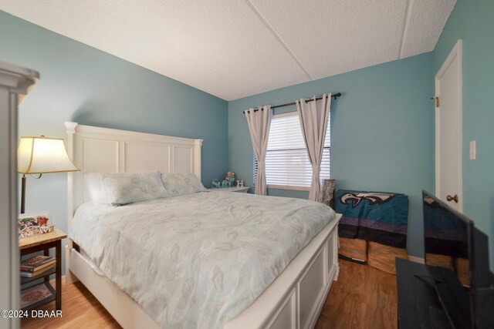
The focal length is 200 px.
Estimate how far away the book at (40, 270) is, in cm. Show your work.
Opposite edges: (20, 276), (55, 266)
Real size ≈ 27.2 cm
Apparent size = √((55 − 20)² + (276 − 266)²) = 36 px
Distance from the camera = focal length × real size ÷ apparent size = 200 × 27.2 ÷ 36 = 151.1 cm
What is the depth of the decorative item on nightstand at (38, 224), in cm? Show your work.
Opposite edges: (18, 231), (53, 225)
Real size ≈ 29.4 cm
Apparent size = √((53 − 18)² + (231 − 225)²) = 36 px
Distance from the camera = focal length × real size ÷ apparent size = 200 × 29.4 ÷ 36 = 163.3 cm
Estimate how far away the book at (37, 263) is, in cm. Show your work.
Opposite edges: (20, 267), (55, 259)
Real size ≈ 28.8 cm
Apparent size = √((55 − 20)² + (267 − 259)²) = 36 px
Distance from the camera = focal length × real size ÷ apparent size = 200 × 28.8 ÷ 36 = 160.0 cm
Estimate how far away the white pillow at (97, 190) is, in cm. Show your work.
Opposite edges: (96, 172), (96, 203)
Real size ≈ 31.8 cm
Apparent size = 203 − 172 = 31 px
Distance from the camera = focal length × real size ÷ apparent size = 200 × 31.8 ÷ 31 = 205.2 cm
